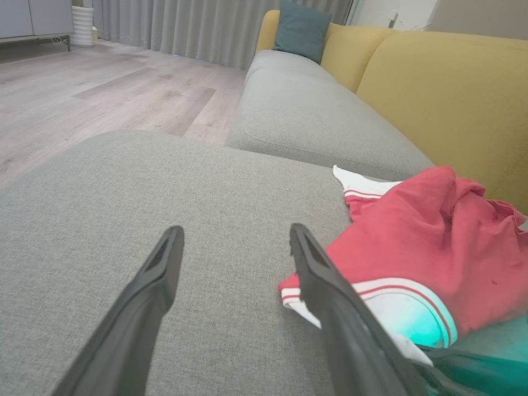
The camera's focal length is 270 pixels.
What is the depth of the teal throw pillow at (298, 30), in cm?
240.8
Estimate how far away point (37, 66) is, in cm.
190.4
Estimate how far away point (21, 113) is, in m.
1.246
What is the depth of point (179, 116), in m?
1.598
